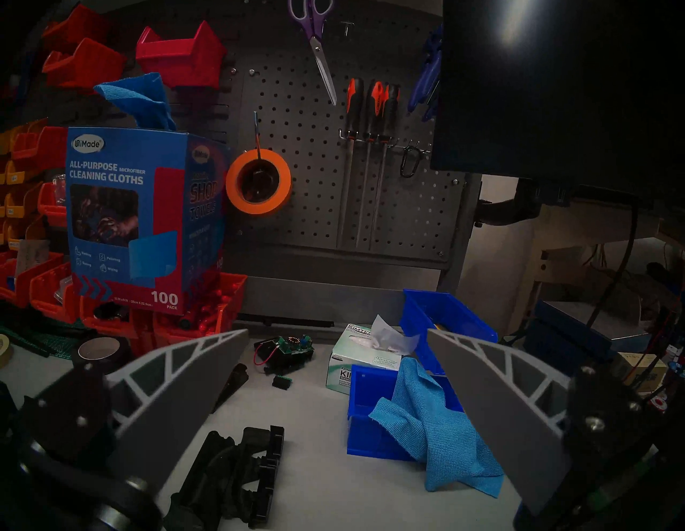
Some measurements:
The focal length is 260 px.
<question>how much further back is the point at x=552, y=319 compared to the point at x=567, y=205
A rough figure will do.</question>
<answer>About 30 cm.</answer>
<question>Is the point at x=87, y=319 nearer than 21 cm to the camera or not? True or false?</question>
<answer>False.</answer>
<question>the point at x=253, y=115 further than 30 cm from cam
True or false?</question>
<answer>True.</answer>
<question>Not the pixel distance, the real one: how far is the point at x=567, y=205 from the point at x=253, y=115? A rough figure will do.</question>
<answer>About 50 cm.</answer>
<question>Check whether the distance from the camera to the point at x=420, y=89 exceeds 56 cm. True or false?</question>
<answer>False.</answer>
